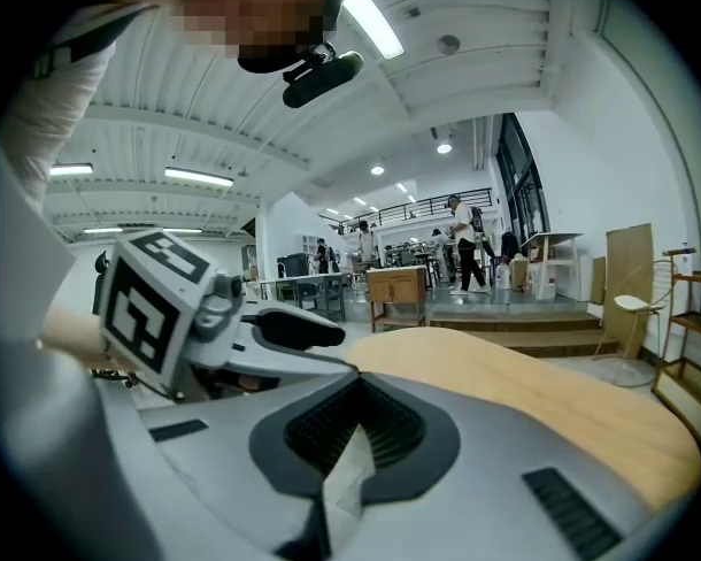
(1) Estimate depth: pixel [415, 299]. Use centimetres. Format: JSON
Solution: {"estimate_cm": 169.1}
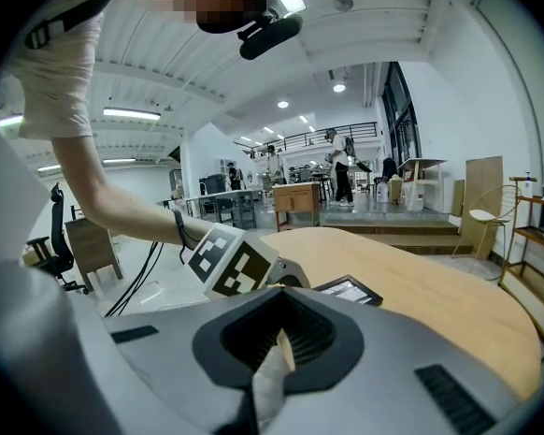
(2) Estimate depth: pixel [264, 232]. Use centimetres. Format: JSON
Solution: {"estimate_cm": 248.1}
